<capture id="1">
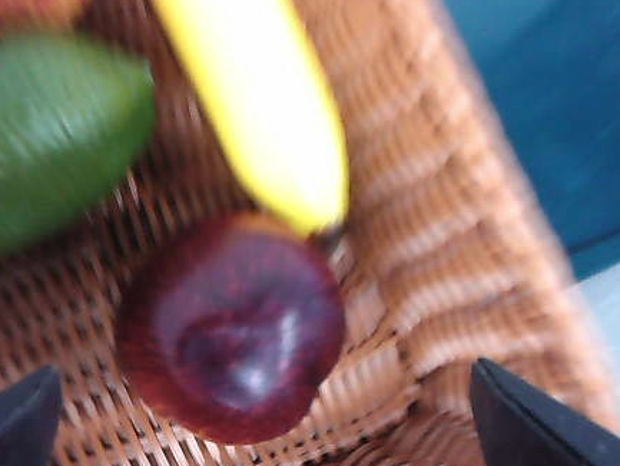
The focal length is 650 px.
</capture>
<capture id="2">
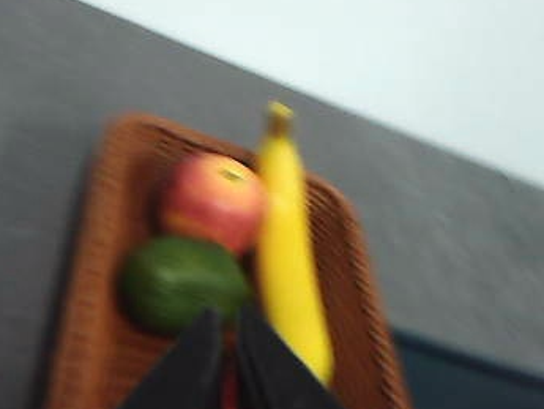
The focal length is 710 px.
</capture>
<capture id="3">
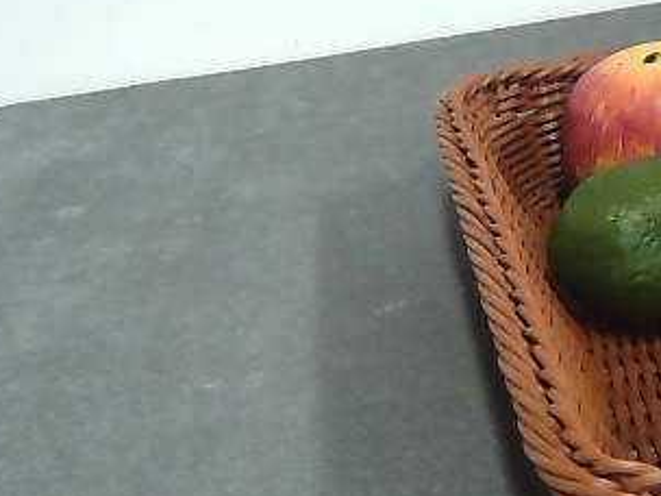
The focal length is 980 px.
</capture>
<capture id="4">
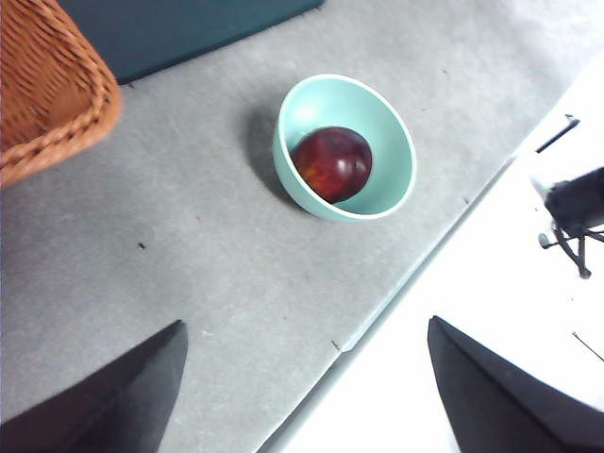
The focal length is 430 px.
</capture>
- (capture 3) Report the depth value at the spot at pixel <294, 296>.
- Around 16.6 in
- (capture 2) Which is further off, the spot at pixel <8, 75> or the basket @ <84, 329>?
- The spot at pixel <8, 75>
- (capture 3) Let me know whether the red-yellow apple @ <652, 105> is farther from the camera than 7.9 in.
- Yep
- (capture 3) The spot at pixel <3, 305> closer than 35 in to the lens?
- Yep
